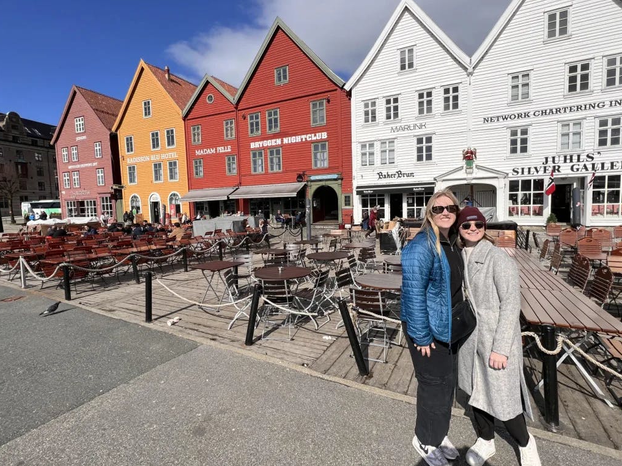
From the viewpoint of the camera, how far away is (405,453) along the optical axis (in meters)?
2.79

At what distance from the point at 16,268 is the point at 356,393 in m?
12.2

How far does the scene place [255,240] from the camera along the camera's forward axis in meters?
15.2

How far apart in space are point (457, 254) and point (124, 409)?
3.76 m

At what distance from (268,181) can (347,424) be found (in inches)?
959

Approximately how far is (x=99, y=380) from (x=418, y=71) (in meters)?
22.3

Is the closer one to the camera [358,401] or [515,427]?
[515,427]

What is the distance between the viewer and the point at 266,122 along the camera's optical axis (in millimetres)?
26055

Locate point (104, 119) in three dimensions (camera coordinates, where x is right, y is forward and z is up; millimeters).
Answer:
(-21031, 33893, 11631)

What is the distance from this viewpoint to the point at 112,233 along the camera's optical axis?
54.3 ft

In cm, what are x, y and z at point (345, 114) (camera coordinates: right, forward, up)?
(249, 2309, 849)

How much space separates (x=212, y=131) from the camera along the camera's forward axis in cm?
2849

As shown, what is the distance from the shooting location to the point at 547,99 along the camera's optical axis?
1758cm

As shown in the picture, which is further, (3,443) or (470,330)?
(3,443)

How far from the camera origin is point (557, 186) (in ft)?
63.4

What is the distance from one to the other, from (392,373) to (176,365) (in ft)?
9.49

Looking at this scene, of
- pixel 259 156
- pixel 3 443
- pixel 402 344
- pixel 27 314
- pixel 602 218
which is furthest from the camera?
pixel 259 156

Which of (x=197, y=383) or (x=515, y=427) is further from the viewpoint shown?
(x=197, y=383)

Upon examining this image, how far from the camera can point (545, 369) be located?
2.94 m

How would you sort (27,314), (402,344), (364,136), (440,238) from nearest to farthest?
(440,238)
(402,344)
(27,314)
(364,136)

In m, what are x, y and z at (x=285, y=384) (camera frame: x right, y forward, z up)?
(-0.29, 3.93, -1.80)

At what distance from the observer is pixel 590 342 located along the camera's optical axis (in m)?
4.62

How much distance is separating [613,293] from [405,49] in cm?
1930
